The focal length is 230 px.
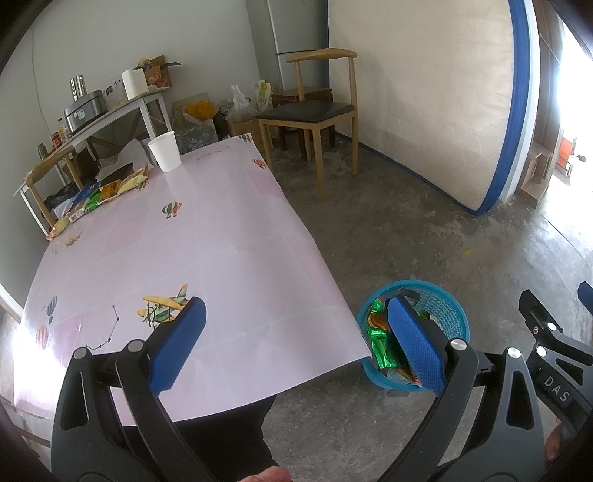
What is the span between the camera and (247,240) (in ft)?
0.82

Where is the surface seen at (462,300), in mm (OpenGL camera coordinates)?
(560, -220, -607)

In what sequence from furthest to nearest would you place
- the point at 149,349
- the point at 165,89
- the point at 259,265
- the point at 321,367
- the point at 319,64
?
the point at 319,64 > the point at 165,89 > the point at 259,265 > the point at 321,367 > the point at 149,349

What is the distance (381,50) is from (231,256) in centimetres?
145.2

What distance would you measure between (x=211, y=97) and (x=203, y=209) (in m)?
2.28

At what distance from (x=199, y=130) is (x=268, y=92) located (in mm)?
675

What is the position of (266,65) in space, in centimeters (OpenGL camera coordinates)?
(-28.9, 157.3, -165.4)

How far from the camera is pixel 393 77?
0.99 metres

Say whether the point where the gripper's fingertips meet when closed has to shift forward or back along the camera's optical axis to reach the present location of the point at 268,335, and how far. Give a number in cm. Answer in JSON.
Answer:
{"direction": "forward", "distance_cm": 3.0}

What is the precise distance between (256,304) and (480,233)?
1075mm

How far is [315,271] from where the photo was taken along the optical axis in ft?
0.75

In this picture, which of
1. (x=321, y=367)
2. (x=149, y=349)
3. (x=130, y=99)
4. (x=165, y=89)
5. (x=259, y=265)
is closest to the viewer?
(x=149, y=349)

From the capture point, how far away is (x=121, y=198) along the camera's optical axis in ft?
1.38

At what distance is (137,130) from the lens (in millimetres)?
1545

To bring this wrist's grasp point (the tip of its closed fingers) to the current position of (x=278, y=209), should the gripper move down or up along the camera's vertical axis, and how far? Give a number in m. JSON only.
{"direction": "up", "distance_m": 0.071}

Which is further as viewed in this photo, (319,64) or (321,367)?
(319,64)

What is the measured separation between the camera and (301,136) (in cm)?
143.1

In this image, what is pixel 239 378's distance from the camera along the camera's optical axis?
0.444ft

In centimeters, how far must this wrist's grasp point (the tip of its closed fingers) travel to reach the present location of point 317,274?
9.8

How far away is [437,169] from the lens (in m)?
1.01

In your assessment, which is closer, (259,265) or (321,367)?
(321,367)

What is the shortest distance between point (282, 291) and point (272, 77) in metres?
2.07

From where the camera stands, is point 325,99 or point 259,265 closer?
point 259,265

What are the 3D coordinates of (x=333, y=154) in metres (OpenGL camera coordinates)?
(0.241, 0.564, -1.496)

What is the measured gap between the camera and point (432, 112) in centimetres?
87.7

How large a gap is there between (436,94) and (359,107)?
0.66 metres

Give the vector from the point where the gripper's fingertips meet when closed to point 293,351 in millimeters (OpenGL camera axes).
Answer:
(-3, -48, -19)
